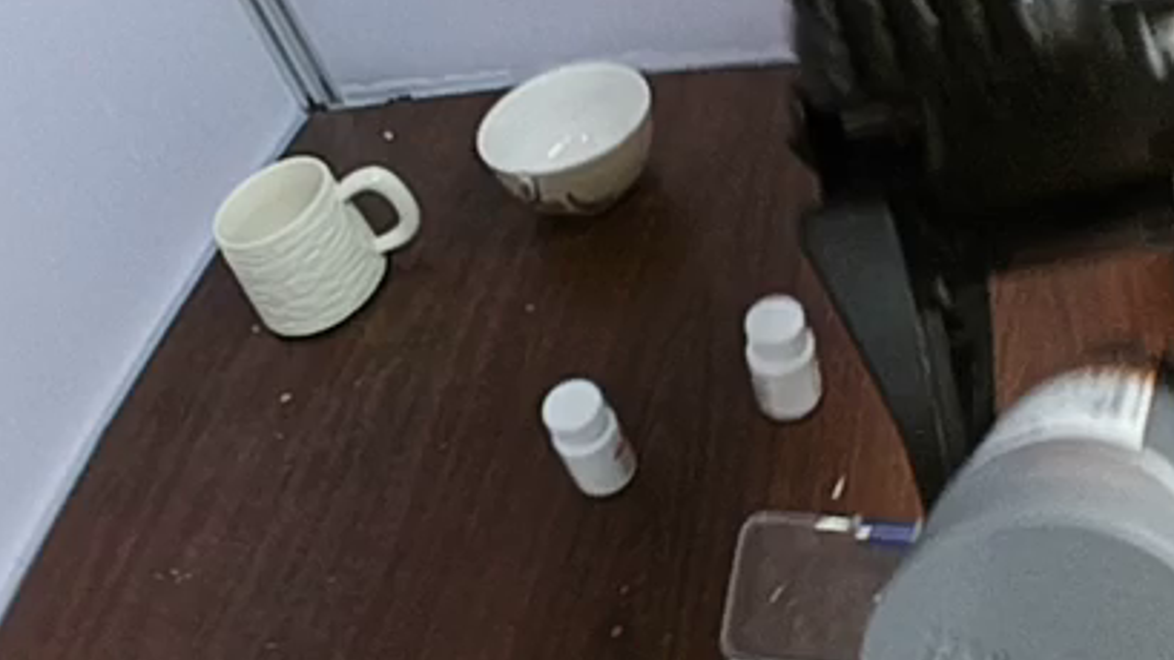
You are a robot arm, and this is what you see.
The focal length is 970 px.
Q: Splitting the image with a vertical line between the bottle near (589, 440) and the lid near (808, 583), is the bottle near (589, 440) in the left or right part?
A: left
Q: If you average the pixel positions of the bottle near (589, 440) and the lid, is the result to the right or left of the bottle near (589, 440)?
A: right
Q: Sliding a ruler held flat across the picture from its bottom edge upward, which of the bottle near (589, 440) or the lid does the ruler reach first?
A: the lid
